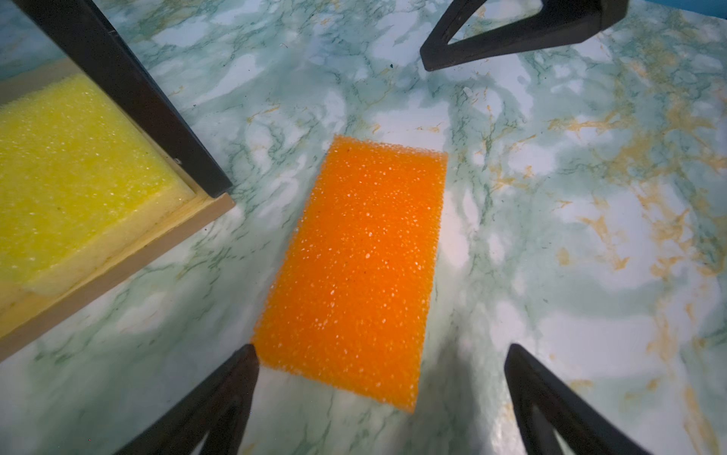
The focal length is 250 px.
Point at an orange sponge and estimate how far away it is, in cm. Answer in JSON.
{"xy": [342, 324], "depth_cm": 10.0}
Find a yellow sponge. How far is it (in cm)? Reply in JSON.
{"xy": [89, 185], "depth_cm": 11.9}
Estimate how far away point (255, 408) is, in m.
0.106
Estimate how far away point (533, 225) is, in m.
0.148
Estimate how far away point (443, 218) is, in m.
0.149
